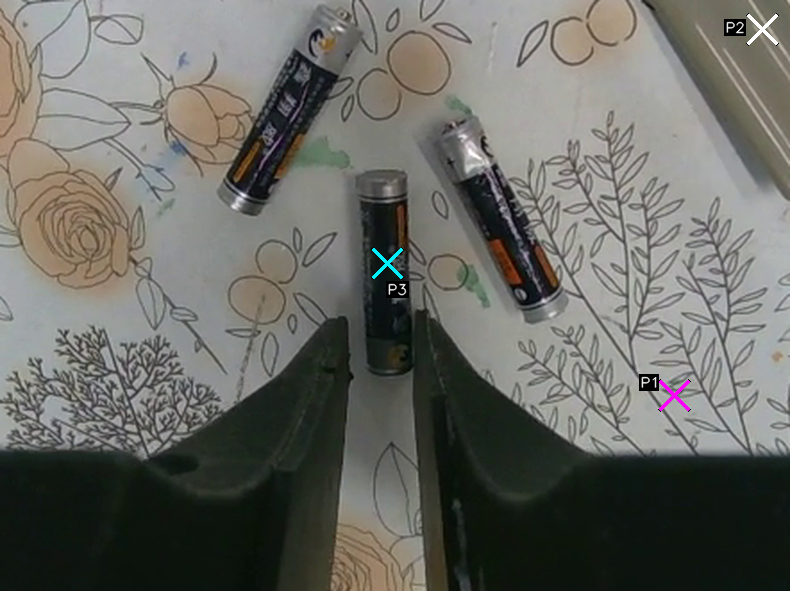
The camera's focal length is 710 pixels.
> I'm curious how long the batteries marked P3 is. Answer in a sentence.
In real life, the batteries marked P3 is about 44 mm long.
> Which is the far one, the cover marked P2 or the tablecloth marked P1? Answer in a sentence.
Measured from the camera, the farther of the cover marked P2 and the tablecloth marked P1 is the tablecloth.
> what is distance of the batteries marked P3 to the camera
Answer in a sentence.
The depth of the batteries marked P3 is 140 mm.
